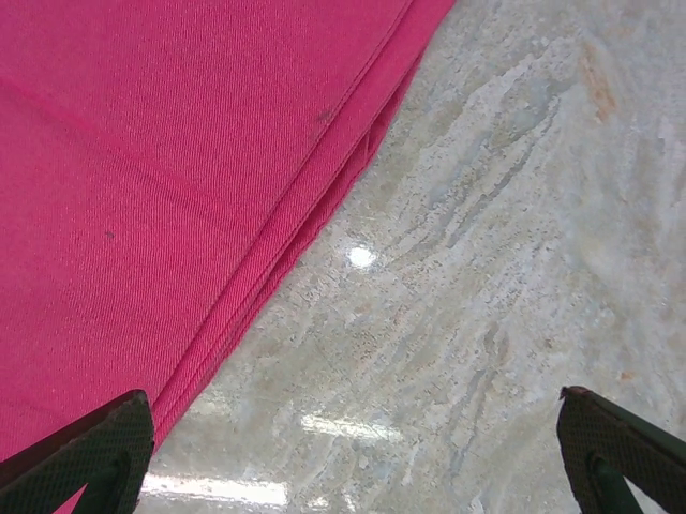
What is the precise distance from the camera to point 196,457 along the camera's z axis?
233 mm

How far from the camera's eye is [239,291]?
22.1 centimetres

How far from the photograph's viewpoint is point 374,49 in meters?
0.246

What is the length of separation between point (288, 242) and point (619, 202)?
0.233 metres

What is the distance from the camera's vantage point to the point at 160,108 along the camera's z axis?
22.6cm

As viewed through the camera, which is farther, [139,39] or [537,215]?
[537,215]

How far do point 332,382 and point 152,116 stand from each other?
0.180m

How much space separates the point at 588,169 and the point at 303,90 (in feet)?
0.659

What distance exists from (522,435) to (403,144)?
0.663ft

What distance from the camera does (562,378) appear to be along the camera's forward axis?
0.910 ft

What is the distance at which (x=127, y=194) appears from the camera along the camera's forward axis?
8.70 inches

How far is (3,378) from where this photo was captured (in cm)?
20.8

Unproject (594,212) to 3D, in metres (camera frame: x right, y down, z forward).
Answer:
(0.170, -0.032, 0.288)

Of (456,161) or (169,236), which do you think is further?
(456,161)

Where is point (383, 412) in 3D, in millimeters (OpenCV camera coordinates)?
(21, 93, 254)

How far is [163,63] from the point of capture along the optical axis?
0.748ft

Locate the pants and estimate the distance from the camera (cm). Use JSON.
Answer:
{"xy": [161, 161], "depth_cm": 22.5}

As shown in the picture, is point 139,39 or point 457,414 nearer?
point 139,39
